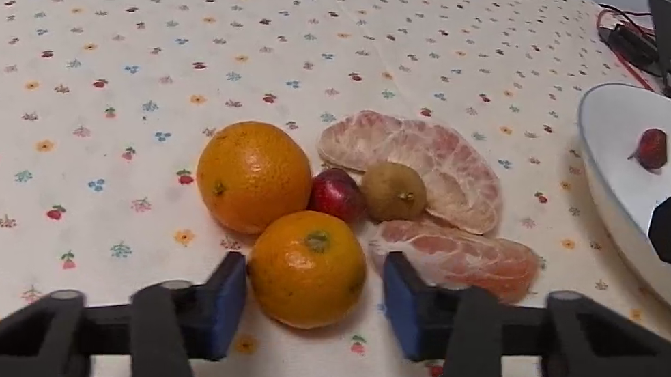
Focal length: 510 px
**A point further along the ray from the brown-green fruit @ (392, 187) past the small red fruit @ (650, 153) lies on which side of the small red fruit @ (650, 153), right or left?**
right

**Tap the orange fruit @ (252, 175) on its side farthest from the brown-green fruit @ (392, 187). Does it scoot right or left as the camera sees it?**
right

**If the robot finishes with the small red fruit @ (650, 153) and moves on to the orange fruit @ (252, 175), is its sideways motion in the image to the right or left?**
left

